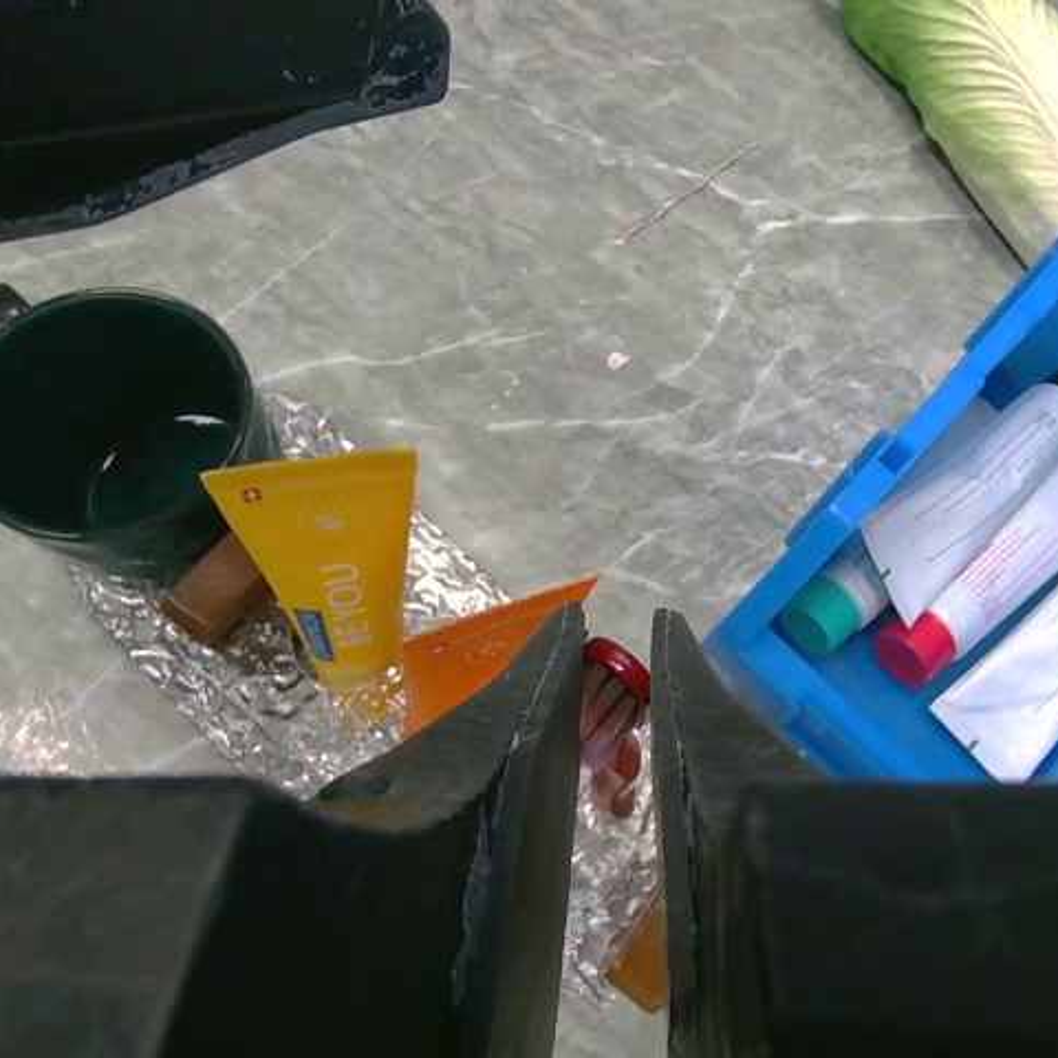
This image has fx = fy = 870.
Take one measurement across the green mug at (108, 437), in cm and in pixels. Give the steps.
Actual size ≈ 9.1 cm
Endpoints: (78, 561), (145, 294)
Size in pixels = √((145 − 78)² + (561 − 294)²) = 275 px
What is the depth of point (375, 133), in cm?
43.1
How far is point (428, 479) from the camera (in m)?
0.372
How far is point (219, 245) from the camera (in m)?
0.397
